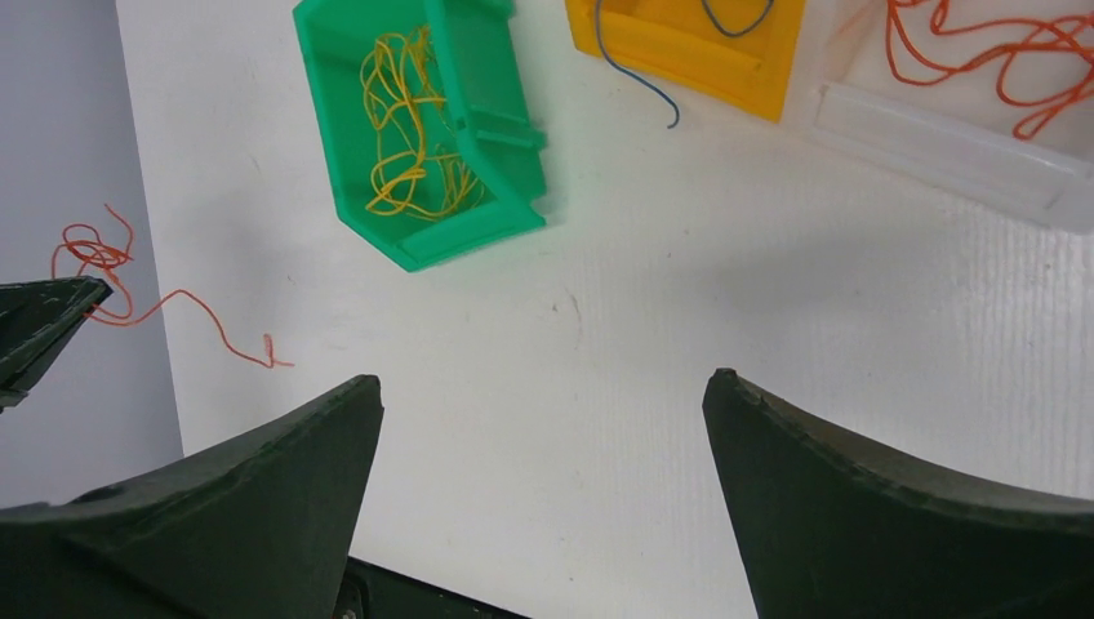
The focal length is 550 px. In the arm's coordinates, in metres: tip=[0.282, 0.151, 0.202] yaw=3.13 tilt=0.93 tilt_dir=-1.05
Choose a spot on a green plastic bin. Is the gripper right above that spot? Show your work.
Green plastic bin: pixel (496, 141)
Where the gripper would land: (732, 306)
Error right in the picture ≈ -0.116 m
Error up in the picture ≈ 0.093 m
Picture right, in the arm's axes = (cos(yaw), sin(yaw)) = (cos(3.13), sin(3.13)) = (-1.000, 0.012)
Picture up, in the arm's axes = (-sin(yaw), cos(yaw)) = (-0.012, -1.000)
Move = error right × picture right + error up × picture up = -0.116 × (-1.000, 0.012) + 0.093 × (-0.012, -1.000) = (0.115, -0.094) m
New position = tip + move = (0.282, 0.151) + (0.115, -0.094) = (0.397, 0.057) m
Length of the move = √(0.115² + (-0.094)²) = 0.149 m
Lined up (within 0.02 m)? 0.149 ≥ 0.02, so no
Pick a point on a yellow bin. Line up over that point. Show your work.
Yellow bin: pixel (666, 41)
Where the gripper would land: (732, 306)
Error right in the picture ≈ -0.022 m
Error up in the picture ≈ 0.131 m
Picture right, in the arm's axes = (cos(yaw), sin(yaw)) = (cos(3.13), sin(3.13)) = (-1.000, 0.012)
Picture up, in the arm's axes = (-sin(yaw), cos(yaw)) = (-0.012, -1.000)
Move = error right × picture right + error up × picture up = -0.022 × (-1.000, 0.012) + 0.131 × (-0.012, -1.000) = (0.020, -0.131) m
New position = tip + move = (0.282, 0.151) + (0.020, -0.131) = (0.302, 0.020) m
Length of the move = √(0.020² + (-0.131)²) = 0.133 m
Lined up before moving (within 0.02 m)? 0.133 ≥ 0.02, so no
